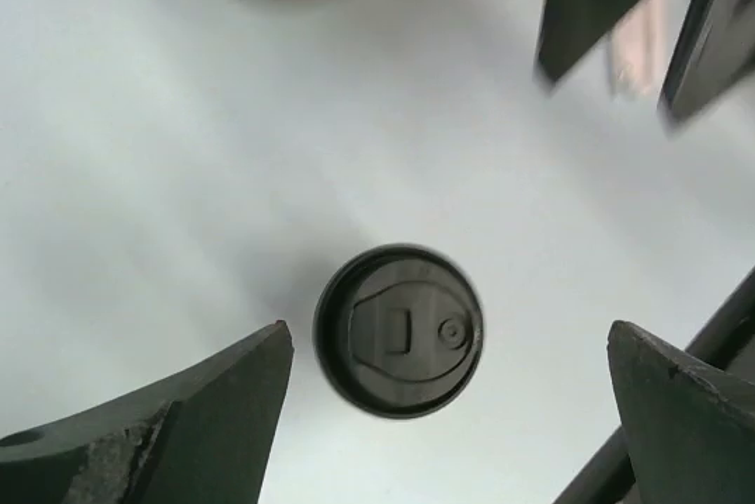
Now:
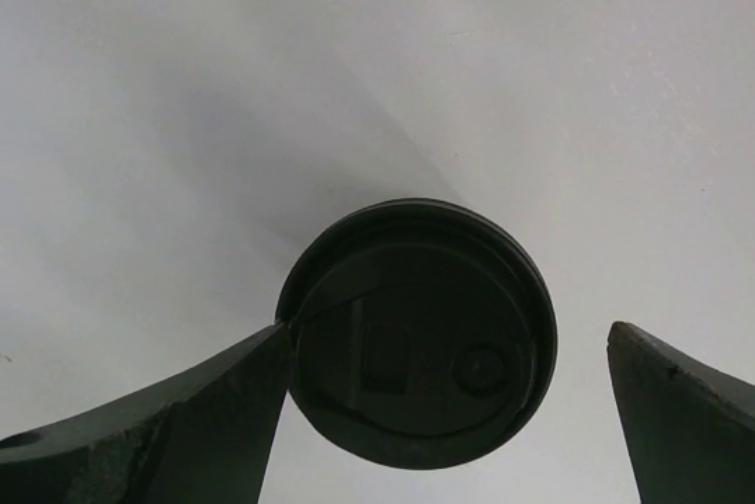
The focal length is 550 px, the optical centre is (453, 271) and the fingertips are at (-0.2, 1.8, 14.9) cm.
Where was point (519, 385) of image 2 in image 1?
[473, 340]
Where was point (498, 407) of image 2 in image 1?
[464, 355]
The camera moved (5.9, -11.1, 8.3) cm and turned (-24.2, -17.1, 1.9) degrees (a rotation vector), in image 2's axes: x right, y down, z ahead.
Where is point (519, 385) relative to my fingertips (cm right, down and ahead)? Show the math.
In image 1: (473, 340)
Lens distortion: small
Without the rotation = (473, 340) rotated by (24.2, 17.1, -1.9) degrees = (650, 94)
Parallax in y = 94 - 385 = -291 px
Pixels from centre = 94 - 271 = -177 px
Depth = (focal length * move down - pixels from centre * move ahead) / parallax = (550 * (-11.1) - (-177) * 8.3) / (-291) = (-6105 - (-1469.1)) / (-291) = -4635.9 / (-291) = 15.9 cm
Right of the camera = (x - centre x) * depth / focal length = (519 - 453) * 15.9 / 550 = 1.9 cm
Down from the camera = (y - centre y) * depth / focal length = (385 - 271) * 15.9 / 550 = 3.3 cm
From the fingertips = (right, down, depth) - fingertips = (1.9, 3.3, 15.9) - (-0.2, 1.8, 14.9) = (2.1, 1.5, 1.0) cm
Between the fingers? maybe
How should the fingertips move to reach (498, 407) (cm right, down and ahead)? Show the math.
In image 1: (464, 355)
Lens distortion: small
Without the rotation = (464, 355) rotated by (24.2, 17.1, -1.9) degrees = (639, 111)
Parallax in y = 111 - 407 = -296 px
Pixels from centre = 111 - 271 = -160 px
Depth = (focal length * move down - pixels from centre * move ahead) / parallax = (550 * (-11.1) - (-160) * 8.3) / (-296) = (-6105 - (-1328)) / (-296) = -4777 / (-296) = 16.1 cm
Right of the camera = (x - centre x) * depth / focal length = (498 - 453) * 16.1 / 550 = 1.3 cm
Down from the camera = (y - centre y) * depth / focal length = (407 - 271) * 16.1 / 550 = 4.0 cm
From the fingertips = (right, down, depth) - fingertips = (1.3, 4.0, 16.1) - (-0.2, 1.8, 14.9) = (1.5, 2.2, 1.2) cm
Between the fingers? no
